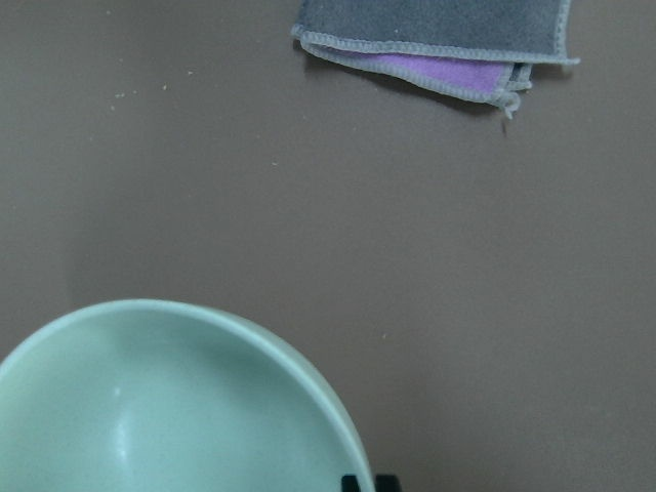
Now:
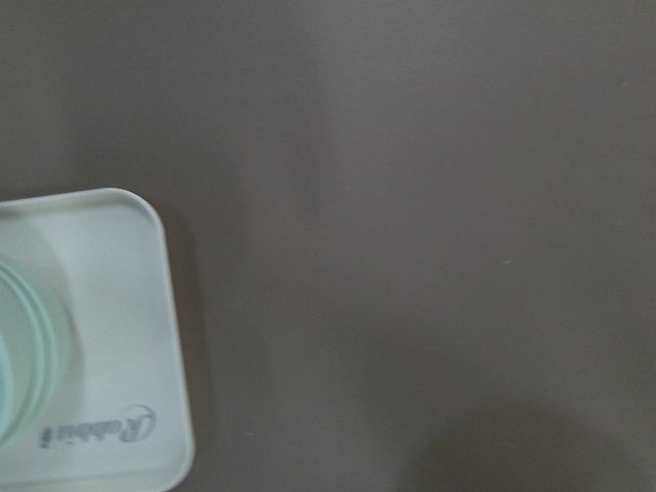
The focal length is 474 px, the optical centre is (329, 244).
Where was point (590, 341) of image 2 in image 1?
out of view
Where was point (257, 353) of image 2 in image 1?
out of view
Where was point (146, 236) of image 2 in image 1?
out of view
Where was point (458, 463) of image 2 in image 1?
out of view
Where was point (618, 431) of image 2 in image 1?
out of view
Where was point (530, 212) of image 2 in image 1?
out of view
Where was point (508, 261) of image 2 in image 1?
out of view
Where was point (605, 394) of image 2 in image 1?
out of view
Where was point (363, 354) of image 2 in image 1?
out of view
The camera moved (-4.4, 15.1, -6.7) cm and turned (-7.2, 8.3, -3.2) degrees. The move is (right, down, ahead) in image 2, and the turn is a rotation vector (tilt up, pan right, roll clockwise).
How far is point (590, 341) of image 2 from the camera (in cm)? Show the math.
Same point in image 1: out of view, so can't triangulate
Depth by eye ~ 33.6 cm
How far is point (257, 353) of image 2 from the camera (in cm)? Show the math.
Same point in image 1: out of view, so can't triangulate
Depth by eye ~ 34.1 cm
